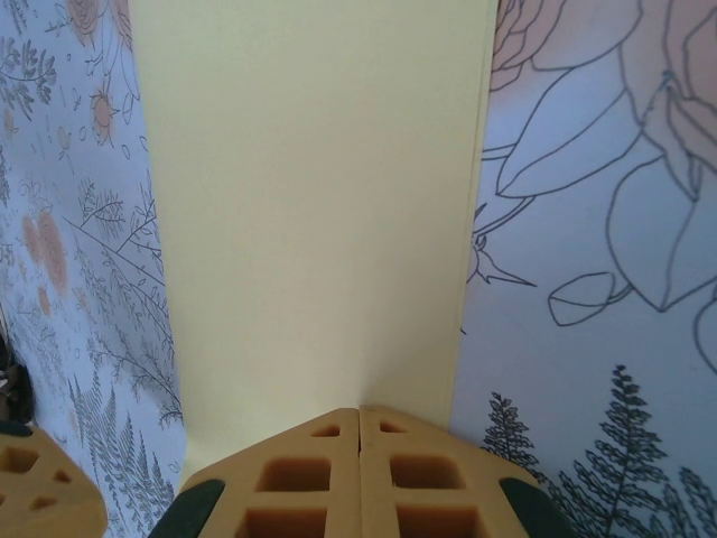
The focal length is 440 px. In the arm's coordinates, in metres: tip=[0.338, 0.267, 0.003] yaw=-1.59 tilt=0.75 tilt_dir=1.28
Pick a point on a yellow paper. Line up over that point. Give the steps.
Yellow paper: at (312, 126)
Spot straight below the gripper: (365, 427)
Error right in the picture ≈ -0.012 m
Error up in the picture ≈ 0.062 m
Picture right, in the arm's axes = (cos(yaw), sin(yaw)) = (cos(-1.59), sin(-1.59)) = (-0.019, -1.000)
Picture up, in the arm's axes = (-sin(yaw), cos(yaw)) = (1.000, -0.019)
Move = error right × picture right + error up × picture up = -0.012 × (-0.019, -1.000) + 0.062 × (1.000, -0.019) = (0.062, 0.011) m
Target = tip + move = (0.338, 0.267) + (0.062, 0.011) = (0.400, 0.278) m
Distance to move = √(0.062² + 0.011²) = 0.063 m
Lined up before the move (within 0.02 m)? 0.063 ≥ 0.02, so no
